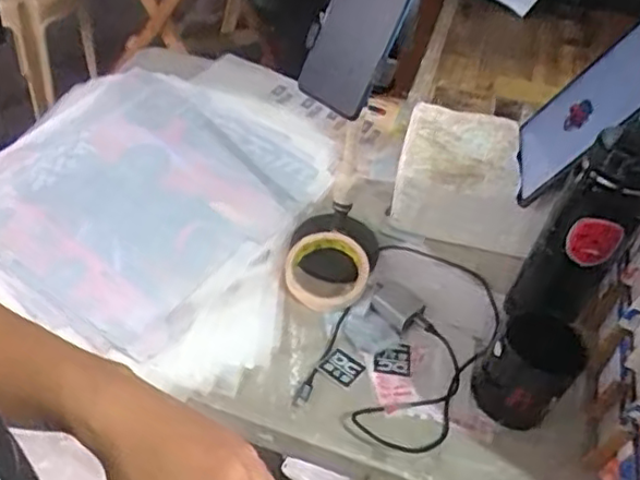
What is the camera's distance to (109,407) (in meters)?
0.385

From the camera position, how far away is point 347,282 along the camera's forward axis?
2.731 feet

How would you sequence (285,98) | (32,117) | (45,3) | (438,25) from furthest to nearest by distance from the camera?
1. (32,117)
2. (45,3)
3. (438,25)
4. (285,98)

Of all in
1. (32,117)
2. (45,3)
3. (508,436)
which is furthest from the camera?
(32,117)

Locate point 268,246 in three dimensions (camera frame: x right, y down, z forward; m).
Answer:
(-0.064, 0.007, 0.834)

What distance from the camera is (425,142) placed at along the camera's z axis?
86.0 cm

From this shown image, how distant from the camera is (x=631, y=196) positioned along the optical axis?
64.4cm

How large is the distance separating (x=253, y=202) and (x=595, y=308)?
17.73 inches

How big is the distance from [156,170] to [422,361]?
435mm

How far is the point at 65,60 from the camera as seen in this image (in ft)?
7.601

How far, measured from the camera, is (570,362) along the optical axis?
2.120ft

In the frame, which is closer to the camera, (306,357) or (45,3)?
(306,357)

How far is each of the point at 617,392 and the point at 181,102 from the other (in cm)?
69.2

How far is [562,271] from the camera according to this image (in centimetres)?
84.6

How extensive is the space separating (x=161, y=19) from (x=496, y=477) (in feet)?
5.752

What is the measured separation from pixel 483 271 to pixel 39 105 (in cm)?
171.8

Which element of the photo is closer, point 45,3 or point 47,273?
point 47,273

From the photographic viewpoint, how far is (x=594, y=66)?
2.697 ft

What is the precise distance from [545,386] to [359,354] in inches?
7.66

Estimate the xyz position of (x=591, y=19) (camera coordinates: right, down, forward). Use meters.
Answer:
(0.571, -0.466, 1.462)

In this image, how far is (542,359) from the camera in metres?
0.655

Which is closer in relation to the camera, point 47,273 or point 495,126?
point 47,273

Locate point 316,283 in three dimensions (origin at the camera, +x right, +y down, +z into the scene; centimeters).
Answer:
(-0.4, 5.2, 82.3)
